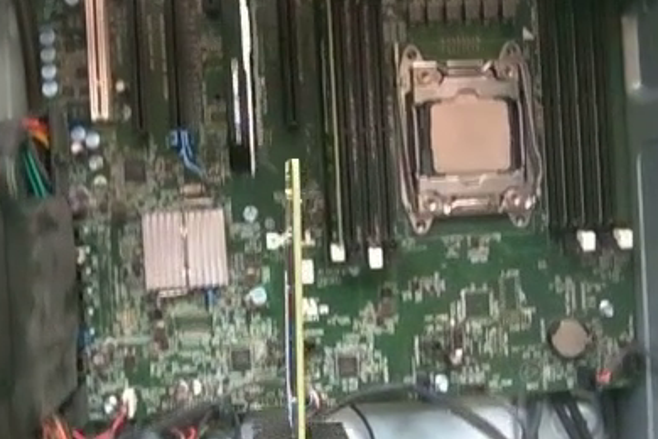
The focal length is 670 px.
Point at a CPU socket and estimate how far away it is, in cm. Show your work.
Pixel: (469, 147)
Opposite edges: (466, 60), (473, 215)
Apparent size = √((473 − 466)² + (215 − 60)²) = 155 px
True size ≈ 8.5 cm
Depth = focal length × true size / apparent size = 670 × 8.5 / 155 = 36.7 cm
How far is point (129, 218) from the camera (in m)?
0.37
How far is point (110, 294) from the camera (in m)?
0.37
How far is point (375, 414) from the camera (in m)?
0.38
